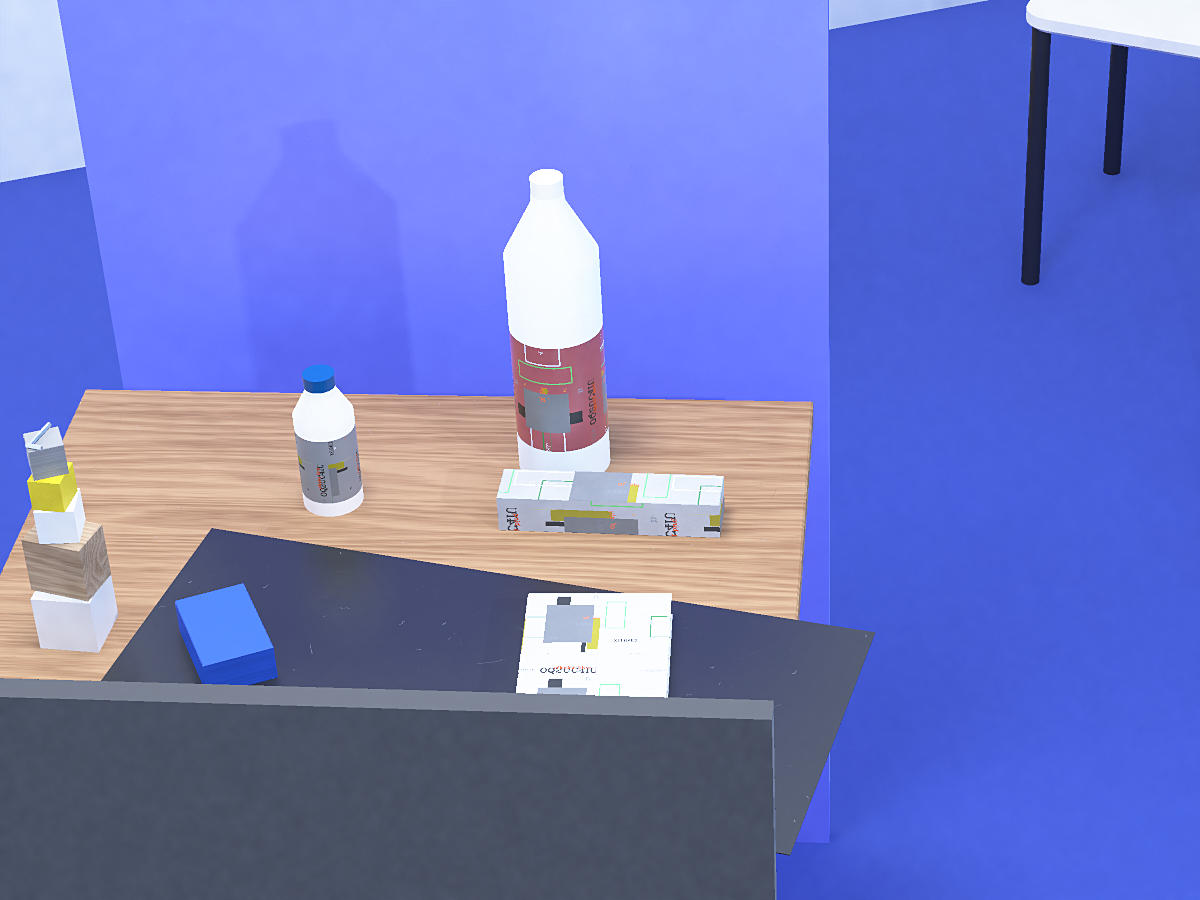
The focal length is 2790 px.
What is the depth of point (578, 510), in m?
2.58
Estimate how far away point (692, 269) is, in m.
2.86
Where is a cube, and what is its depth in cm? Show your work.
Position in the image: (61, 523)
Edge pixels: (35, 523), (84, 514)
Apparent span = sqrt((84 - 35)^2 + (523 - 514)^2) = 50 px
True span: about 4.3 cm
Distance from the camera = focal length * true span / apparent span = 2790 * 4.3 / 50 = 239.9 cm
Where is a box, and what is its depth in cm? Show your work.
Position in the image: (226, 637)
Edge pixels: (188, 649), (264, 629)
Apparent span = sqrt((264 - 188)^2 + (649 - 629)^2) = 79 px
True span: about 6.7 cm
Distance from the camera = focal length * true span / apparent span = 2790 * 6.7 / 79 = 236.6 cm
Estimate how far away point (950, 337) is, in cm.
418.7
